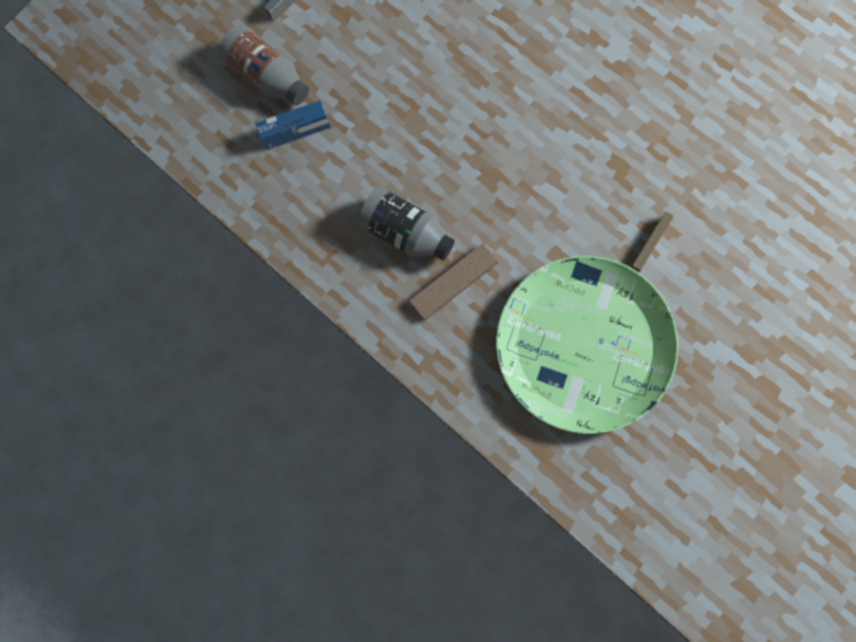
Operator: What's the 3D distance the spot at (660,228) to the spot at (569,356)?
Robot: Approximately 19 cm.
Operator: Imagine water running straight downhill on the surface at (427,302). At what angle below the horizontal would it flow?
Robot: Approximately 1°.
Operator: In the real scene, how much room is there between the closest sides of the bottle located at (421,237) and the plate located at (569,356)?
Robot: Approximately 9 cm.
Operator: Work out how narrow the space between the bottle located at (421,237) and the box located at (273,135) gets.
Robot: Approximately 12 cm.
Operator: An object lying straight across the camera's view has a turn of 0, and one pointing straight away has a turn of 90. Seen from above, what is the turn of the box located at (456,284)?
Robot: Approximately 38°.
